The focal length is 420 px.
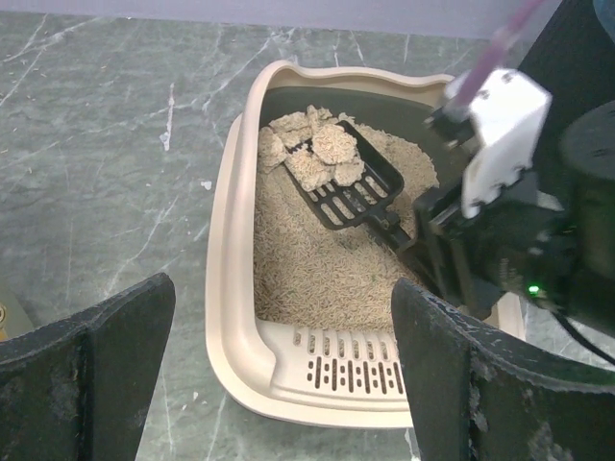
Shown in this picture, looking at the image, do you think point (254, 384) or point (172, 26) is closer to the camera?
point (254, 384)

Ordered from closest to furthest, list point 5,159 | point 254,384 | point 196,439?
point 254,384
point 196,439
point 5,159

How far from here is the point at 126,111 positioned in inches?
19.32

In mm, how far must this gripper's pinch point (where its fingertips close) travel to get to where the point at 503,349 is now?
82

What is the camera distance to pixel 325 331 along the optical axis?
35.1cm

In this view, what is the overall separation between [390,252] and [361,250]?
32 mm

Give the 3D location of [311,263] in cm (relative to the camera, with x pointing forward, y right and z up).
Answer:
(42.5, 0.4, -3.4)

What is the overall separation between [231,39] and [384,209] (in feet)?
1.09

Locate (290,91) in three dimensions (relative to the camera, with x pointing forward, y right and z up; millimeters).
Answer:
(446, -18, 149)

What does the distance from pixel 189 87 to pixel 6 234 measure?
26.7 centimetres

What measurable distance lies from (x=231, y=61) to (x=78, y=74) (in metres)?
0.19

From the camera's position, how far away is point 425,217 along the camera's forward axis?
0.26 m

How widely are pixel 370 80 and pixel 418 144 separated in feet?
0.37

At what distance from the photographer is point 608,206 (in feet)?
0.53

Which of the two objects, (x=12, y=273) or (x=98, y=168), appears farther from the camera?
(x=98, y=168)

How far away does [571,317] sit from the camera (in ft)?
0.74

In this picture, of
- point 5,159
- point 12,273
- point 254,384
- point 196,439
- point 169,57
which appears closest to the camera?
point 254,384

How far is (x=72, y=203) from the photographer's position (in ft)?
1.41

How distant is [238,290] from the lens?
328 millimetres

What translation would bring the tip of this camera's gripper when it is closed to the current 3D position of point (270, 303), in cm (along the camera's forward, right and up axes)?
(25.3, -2.7, -5.3)

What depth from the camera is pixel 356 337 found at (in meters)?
0.35

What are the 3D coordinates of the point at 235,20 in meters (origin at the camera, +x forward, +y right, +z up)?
(0.588, -0.102, 0.299)

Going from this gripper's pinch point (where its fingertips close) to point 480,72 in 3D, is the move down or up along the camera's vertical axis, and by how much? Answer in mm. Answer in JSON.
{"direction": "up", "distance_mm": 103}

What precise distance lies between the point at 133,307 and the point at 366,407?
0.25 meters

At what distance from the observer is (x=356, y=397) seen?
31.3 centimetres

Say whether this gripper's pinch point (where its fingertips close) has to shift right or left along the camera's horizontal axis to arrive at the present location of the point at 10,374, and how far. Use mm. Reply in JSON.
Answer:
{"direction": "left", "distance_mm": 38}
